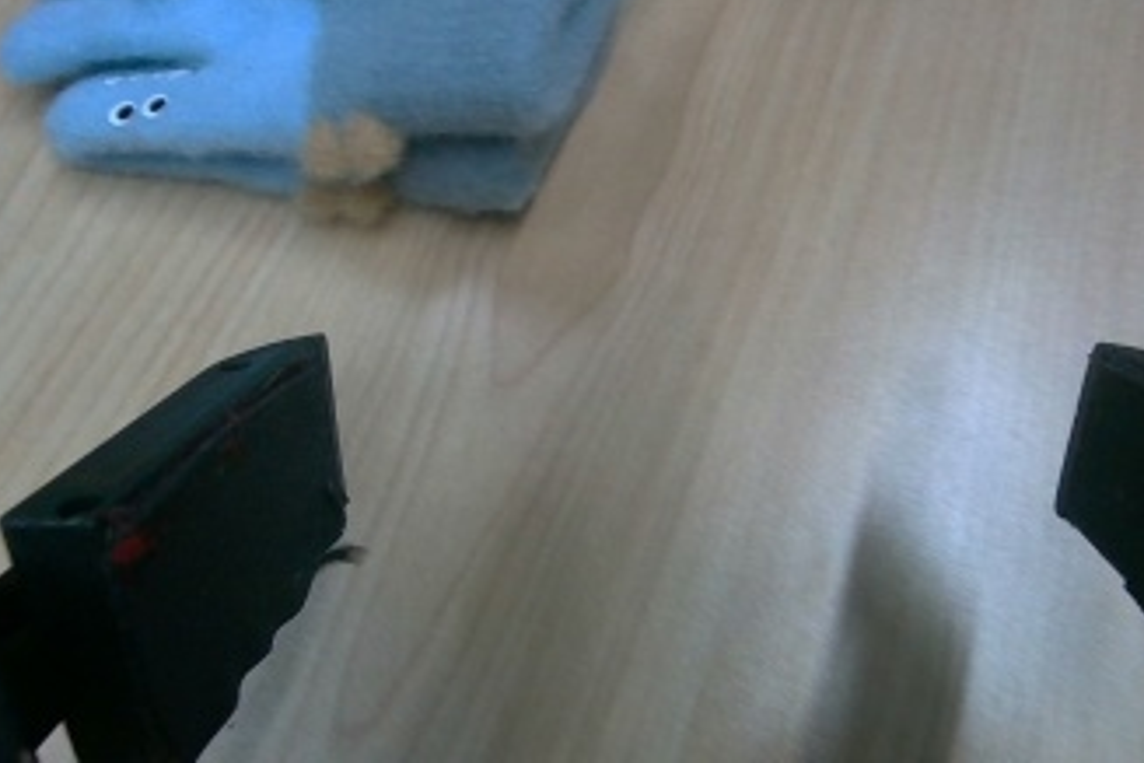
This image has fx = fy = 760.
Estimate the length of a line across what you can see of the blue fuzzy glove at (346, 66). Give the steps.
Real span ≈ 12.2 cm
Opposite edges: (1, 66), (596, 66)
Span in pixels = 596 - 1 = 595 px
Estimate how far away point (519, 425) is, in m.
0.13
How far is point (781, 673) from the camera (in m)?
0.11
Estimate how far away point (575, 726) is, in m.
0.11
